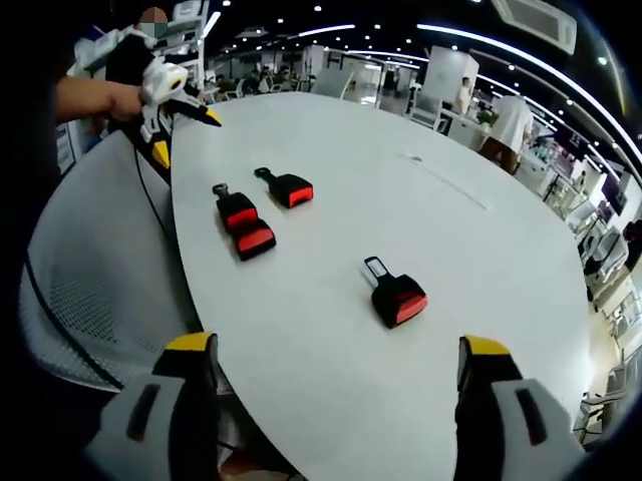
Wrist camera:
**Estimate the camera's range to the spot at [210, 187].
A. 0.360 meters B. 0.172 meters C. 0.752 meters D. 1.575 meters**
A

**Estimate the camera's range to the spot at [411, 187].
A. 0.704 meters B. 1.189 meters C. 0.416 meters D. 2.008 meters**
C

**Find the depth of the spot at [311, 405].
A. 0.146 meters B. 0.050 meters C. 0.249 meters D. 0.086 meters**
A

